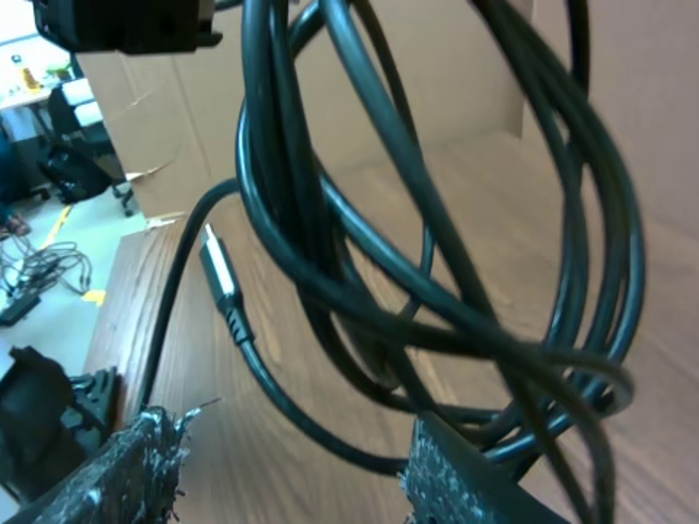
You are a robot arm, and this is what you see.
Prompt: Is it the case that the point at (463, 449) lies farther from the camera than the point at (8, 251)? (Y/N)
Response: N.

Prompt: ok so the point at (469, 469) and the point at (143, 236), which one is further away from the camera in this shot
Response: point at (143, 236)

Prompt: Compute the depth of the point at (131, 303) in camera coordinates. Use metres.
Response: 0.703

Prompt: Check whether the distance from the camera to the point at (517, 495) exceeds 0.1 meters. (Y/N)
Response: N.

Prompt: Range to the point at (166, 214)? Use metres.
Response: 0.888

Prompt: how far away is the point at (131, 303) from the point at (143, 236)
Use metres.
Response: 0.211

